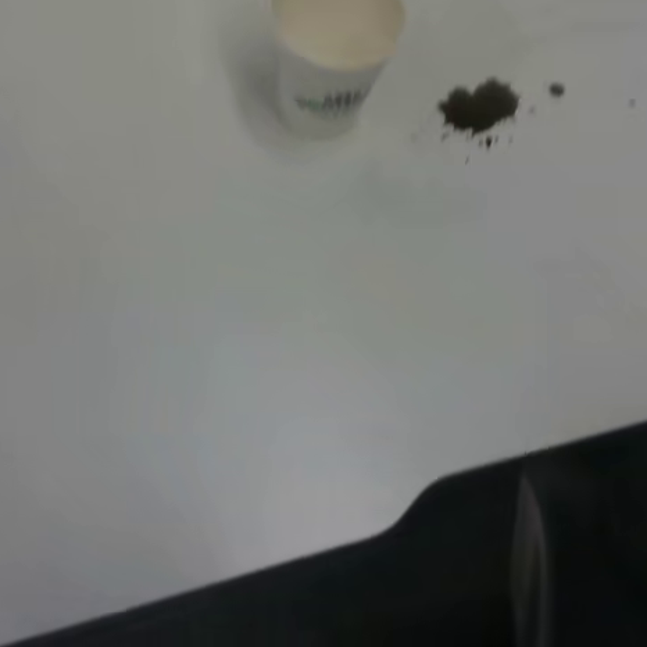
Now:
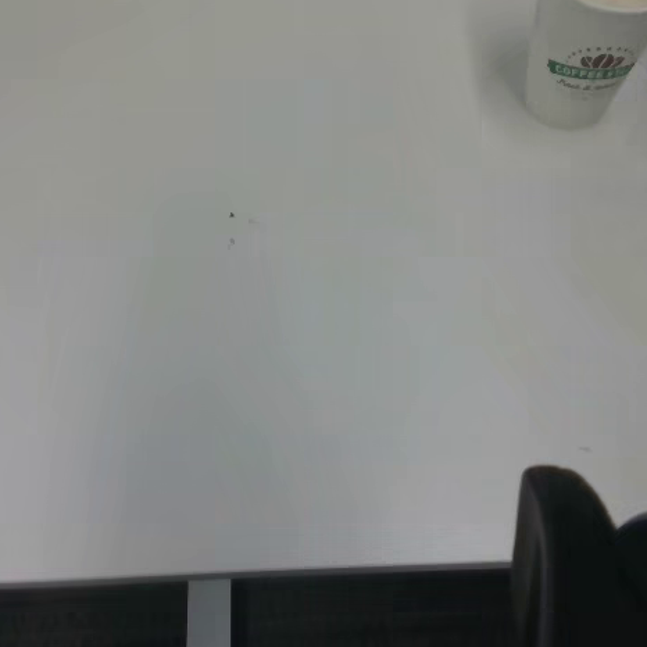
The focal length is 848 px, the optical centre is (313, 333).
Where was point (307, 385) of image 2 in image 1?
[134, 442]
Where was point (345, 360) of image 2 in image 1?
[163, 410]
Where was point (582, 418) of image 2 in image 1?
[374, 419]
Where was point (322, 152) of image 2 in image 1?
[101, 201]
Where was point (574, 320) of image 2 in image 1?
[356, 329]
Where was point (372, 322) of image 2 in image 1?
[182, 369]
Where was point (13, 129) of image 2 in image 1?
out of view
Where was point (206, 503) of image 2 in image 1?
[63, 575]
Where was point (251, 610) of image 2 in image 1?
hidden
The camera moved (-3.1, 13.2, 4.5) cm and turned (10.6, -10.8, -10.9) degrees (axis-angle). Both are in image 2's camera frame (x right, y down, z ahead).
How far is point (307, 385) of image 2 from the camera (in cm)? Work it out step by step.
In image 1: (134, 442)
Lens distortion: small
Without the rotation = (134, 442) rotated by (-10.6, 10.8, 10.9) degrees = (260, 580)
Disparity in y = 580 - 385 = 195 px
Pixels from centre = 580 - 333 = 247 px
Depth = (focal length · move down - pixels from centre · move ahead) / disparity = (848 · 13.2 - 247 · 4.5) / 195 = (11193.6 - 1111.5) / 195 = 10082.1 / 195 = 51.7 cm
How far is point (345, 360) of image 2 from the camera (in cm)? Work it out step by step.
In image 1: (163, 410)
Lens distortion: small
Without the rotation = (163, 410) rotated by (-10.6, 10.8, 10.9) degrees = (295, 554)
Disparity in y = 554 - 360 = 194 px
Pixels from centre = 554 - 333 = 221 px
Depth = (focal length · move down - pixels from centre · move ahead) / disparity = (848 · 13.2 - 221 · 4.5) / 194 = (11193.6 - 994.5) / 194 = 10199.1 / 194 = 52.6 cm
